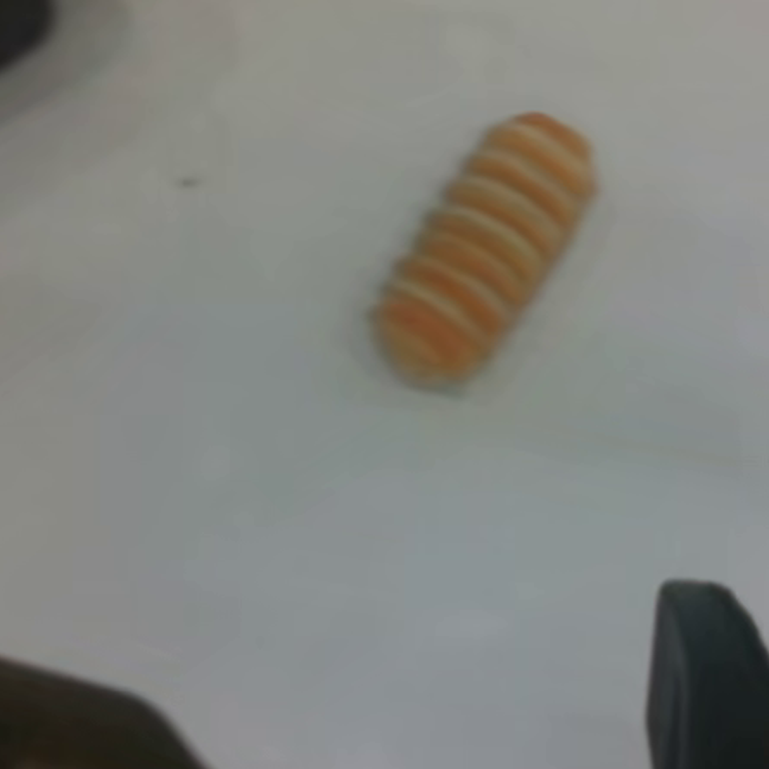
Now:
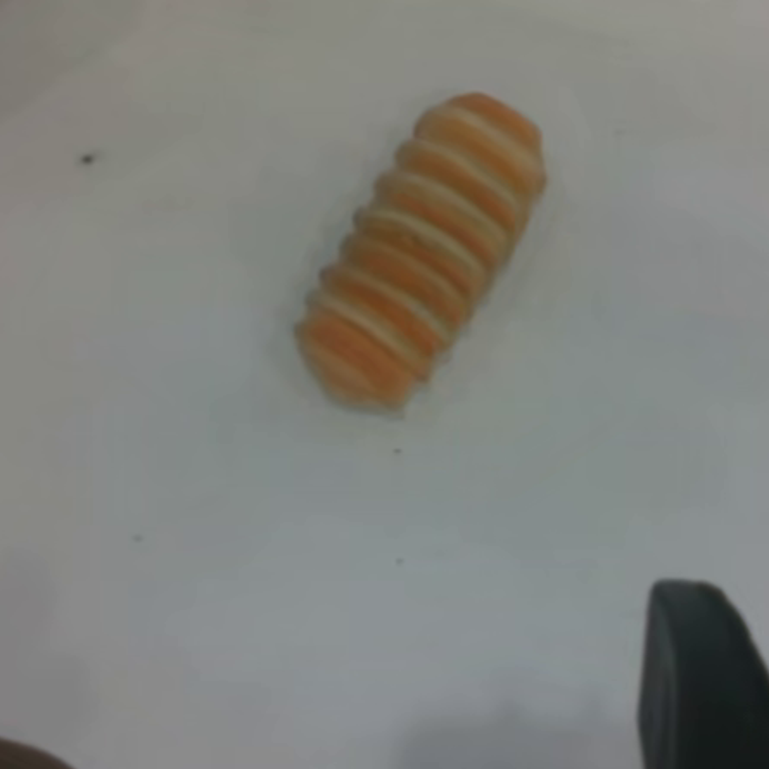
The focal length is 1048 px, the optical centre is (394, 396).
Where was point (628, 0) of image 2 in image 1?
[670, 41]
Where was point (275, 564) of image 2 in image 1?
[348, 522]
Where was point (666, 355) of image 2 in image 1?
[709, 344]
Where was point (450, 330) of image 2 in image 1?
[509, 312]
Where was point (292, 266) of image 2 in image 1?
[367, 265]
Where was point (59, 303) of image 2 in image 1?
[160, 294]
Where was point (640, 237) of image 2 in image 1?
[684, 241]
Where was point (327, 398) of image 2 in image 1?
[397, 378]
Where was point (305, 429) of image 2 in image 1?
[376, 404]
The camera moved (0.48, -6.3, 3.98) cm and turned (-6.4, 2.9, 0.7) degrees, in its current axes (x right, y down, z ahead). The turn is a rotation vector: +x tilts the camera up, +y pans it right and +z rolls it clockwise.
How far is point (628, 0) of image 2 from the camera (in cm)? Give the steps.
Match in image 1: (670, 41)
Lens distortion: small
Corrected for the turn = (670, 41) rotated by (6.4, -2.9, -0.7) degrees = (620, -93)
Shift in y = -93 − 0 = -93 px
Pixels from centre = -93 − 396 = -489 px
Depth = (focal length × move down − pixels from centre × move ahead) ÷ shift = (1048 × (-6.3) − (-489) × 3.98) ÷ (-93) = (-6602.4 − (-1946.22)) ÷ (-93) = -4656.18 ÷ (-93) = 50.1 cm
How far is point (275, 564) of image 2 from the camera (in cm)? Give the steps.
Match in image 1: (348, 522)
Lens distortion: small
Corrected for the turn = (348, 522) rotated by (6.4, -2.9, -0.7) degrees = (296, 405)
Shift in y = 405 − 564 = -159 px
Pixels from centre = 405 − 396 = 9 px
Depth = (focal length × move down − pixels from centre × move ahead) ÷ shift = (1048 × (-6.3) − 9 × 3.98) ÷ (-159) = (-6602.4 − 35.82) ÷ (-159) = -6638.22 ÷ (-159) = 41.7 cm
